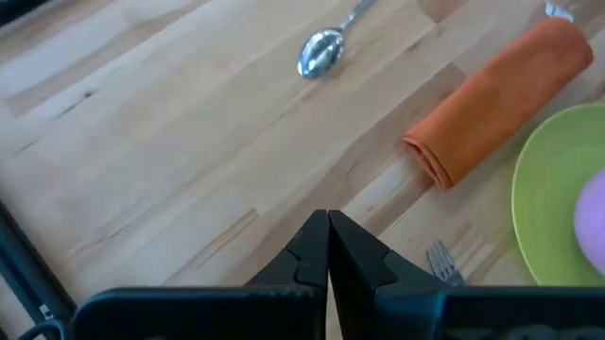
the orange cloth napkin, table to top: 2.9 cm
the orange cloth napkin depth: 32.4 cm
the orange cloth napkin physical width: 7.2 cm
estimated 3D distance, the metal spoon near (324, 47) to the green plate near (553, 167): 28.6 cm
